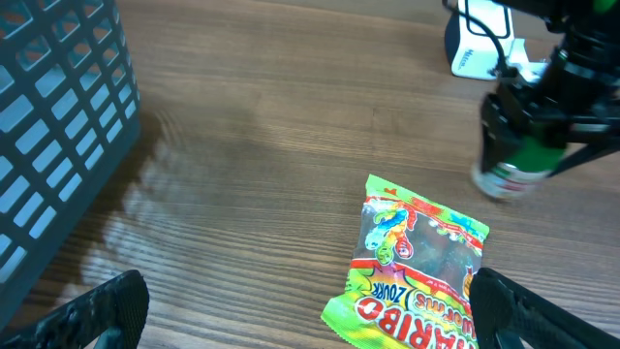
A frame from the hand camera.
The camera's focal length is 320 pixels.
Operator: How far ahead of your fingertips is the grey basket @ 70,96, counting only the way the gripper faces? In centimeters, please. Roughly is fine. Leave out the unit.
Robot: 18
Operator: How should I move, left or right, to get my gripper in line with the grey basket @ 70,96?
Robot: left
